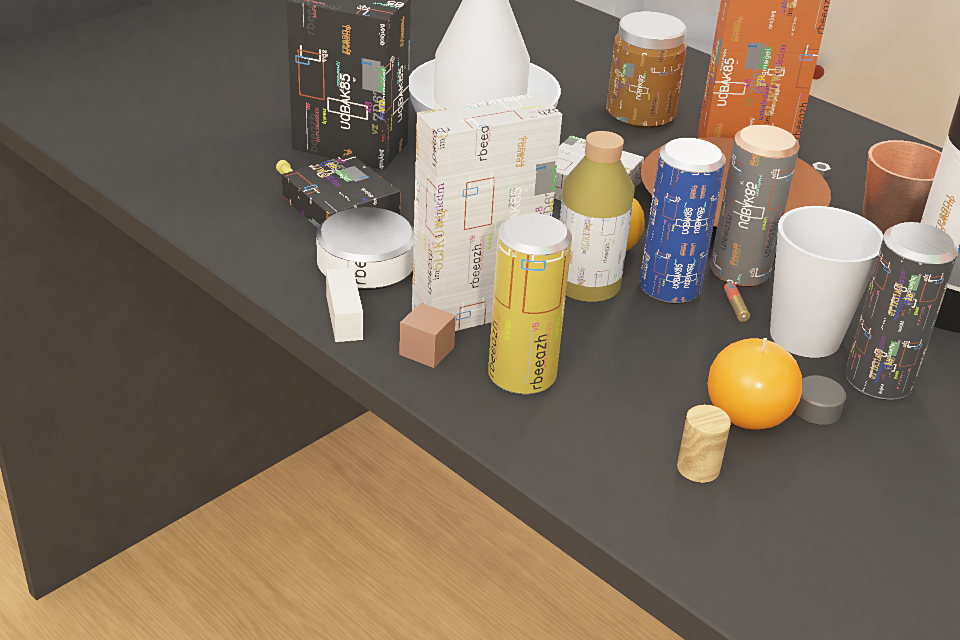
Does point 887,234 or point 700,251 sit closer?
point 887,234

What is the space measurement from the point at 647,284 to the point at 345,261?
0.255 metres

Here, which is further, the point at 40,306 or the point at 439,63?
the point at 40,306

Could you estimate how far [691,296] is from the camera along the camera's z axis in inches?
41.60

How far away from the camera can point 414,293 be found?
1016 mm

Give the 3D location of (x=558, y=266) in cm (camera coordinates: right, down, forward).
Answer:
(5.6, -3.8, 88.5)

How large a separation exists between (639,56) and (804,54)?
6.43 inches

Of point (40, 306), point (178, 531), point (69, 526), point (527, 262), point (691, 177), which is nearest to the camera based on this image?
point (527, 262)

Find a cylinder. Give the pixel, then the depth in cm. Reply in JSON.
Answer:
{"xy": [820, 400], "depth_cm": 93.3}

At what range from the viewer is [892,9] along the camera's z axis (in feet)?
7.307

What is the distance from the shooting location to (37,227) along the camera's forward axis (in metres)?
1.550

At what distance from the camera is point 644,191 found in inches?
47.80

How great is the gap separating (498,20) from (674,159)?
0.577 ft

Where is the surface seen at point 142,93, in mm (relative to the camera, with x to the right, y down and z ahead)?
(-358, -241, 1327)

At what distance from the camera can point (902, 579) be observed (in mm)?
818

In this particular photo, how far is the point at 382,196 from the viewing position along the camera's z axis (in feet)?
3.704

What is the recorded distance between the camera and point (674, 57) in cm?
127.7

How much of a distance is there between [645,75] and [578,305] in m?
0.343
